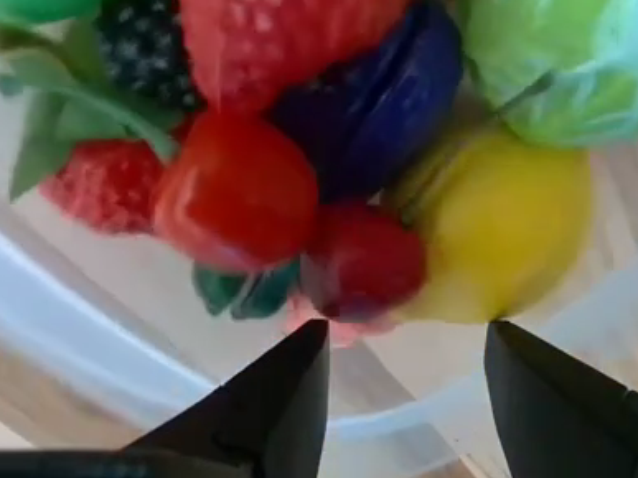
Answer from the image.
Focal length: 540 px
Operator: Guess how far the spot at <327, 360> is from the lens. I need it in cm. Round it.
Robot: The spot at <327, 360> sits about 9cm away.
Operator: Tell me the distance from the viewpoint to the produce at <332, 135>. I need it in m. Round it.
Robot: Depth: 0.10m.
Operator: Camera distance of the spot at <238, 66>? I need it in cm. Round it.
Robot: It's about 9cm away.
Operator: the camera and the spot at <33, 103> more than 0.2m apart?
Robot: No
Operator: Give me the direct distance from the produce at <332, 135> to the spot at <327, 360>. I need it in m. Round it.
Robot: 0.04m or so.
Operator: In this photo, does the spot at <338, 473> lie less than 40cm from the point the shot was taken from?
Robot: Yes
